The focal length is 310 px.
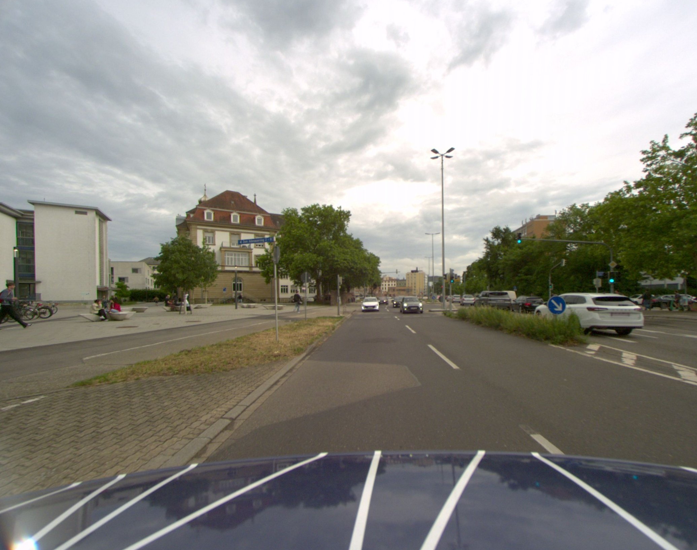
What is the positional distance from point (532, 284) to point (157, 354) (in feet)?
190

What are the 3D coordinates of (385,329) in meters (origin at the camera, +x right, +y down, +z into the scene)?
(1.84, 2.62, 14.37)

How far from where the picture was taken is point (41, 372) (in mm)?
6907

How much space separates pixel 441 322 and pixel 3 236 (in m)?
47.8

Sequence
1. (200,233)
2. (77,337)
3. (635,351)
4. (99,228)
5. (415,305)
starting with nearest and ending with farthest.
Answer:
(635,351)
(77,337)
(415,305)
(99,228)
(200,233)

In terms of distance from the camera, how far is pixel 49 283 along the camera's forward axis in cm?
4110

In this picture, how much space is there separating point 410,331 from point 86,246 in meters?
46.7

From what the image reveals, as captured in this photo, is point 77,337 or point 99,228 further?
point 99,228

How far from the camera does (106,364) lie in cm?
768

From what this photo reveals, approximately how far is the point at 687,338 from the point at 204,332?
1840 centimetres

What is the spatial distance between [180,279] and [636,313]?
23.9m

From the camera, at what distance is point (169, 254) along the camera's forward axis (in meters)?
22.9

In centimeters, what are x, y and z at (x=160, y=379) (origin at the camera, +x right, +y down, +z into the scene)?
(-354, 201, 611)

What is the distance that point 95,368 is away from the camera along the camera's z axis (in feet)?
24.3

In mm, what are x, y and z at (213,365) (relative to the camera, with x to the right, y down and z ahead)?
(-2948, 2033, 6986)

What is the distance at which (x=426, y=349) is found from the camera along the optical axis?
8.67m

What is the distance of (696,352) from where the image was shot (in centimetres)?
711

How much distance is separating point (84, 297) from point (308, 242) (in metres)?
29.2

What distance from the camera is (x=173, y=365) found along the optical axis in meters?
6.95

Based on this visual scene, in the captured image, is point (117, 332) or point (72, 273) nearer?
point (117, 332)

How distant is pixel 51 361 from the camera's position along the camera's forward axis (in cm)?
791

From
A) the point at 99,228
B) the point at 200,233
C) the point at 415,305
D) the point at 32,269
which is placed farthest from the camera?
the point at 200,233
